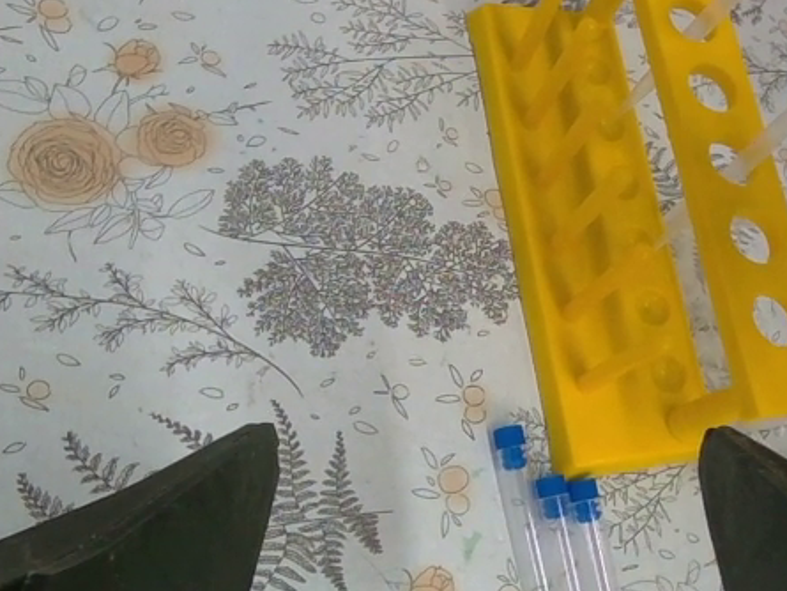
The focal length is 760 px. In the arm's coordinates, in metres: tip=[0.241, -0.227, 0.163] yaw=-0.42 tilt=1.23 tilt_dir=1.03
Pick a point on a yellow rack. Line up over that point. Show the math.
Yellow rack: pixel (632, 406)
Going straight down, the gripper lands at: (362, 525)
Gap right in the picture: about 0.112 m
Gap up in the picture: about 0.054 m
Picture right, in the arm's axes = (cos(yaw), sin(yaw)) = (cos(-0.42), sin(-0.42)) = (0.913, -0.408)
Picture up, in the arm's axes = (-sin(yaw), cos(yaw)) = (0.408, 0.913)
Move = gap right * picture right + gap up * picture up = 0.112 * (0.913, -0.408) + 0.054 * (0.408, 0.913) = (0.124, 0.004) m
Goal = tip + move = (0.241, -0.227) + (0.124, 0.004) = (0.365, -0.223) m
Distance to move = sqrt(0.124^2 + 0.004^2) = 0.124 m
Lined up to begin with (within 0.02 m)? 0.124 >= 0.02, so no
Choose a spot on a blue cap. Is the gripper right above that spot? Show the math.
Blue cap: pixel (547, 485)
Going straight down, the gripper lands at: (362, 525)
Gap right in the picture: about 0.073 m
Gap up in the picture: about 0.018 m
Picture right, in the arm's axes = (cos(yaw), sin(yaw)) = (cos(-0.42), sin(-0.42)) = (0.913, -0.408)
Picture up, in the arm's axes = (-sin(yaw), cos(yaw)) = (0.408, 0.913)
Move = gap right * picture right + gap up * picture up = 0.073 * (0.913, -0.408) + 0.018 * (0.408, 0.913) = (0.074, -0.013) m
Goal = tip + move = (0.241, -0.227) + (0.074, -0.013) = (0.315, -0.240) m
Distance to move = sqrt(0.074^2 + (-0.013)^2) = 0.075 m
Lined up (within 0.02 m)? 0.075 >= 0.02, so no
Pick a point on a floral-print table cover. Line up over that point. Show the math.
Floral-print table cover: pixel (126, 211)
Going straight down, the gripper lands at: (362, 525)
Gap right in the picture: about -0.101 m
Gap up in the picture: about 0.117 m
Picture right, in the arm's axes = (cos(yaw), sin(yaw)) = (cos(-0.42), sin(-0.42)) = (0.913, -0.408)
Picture up, in the arm's axes = (-sin(yaw), cos(yaw)) = (0.408, 0.913)
Move = gap right * picture right + gap up * picture up = -0.101 * (0.913, -0.408) + 0.117 * (0.408, 0.913) = (-0.044, 0.148) m
Goal = tip + move = (0.241, -0.227) + (-0.044, 0.148) = (0.197, -0.079) m
Distance to move = sqrt((-0.044)^2 + 0.148^2) = 0.154 m
Lined up to begin with (within 0.02 m)? 0.154 >= 0.02, so no
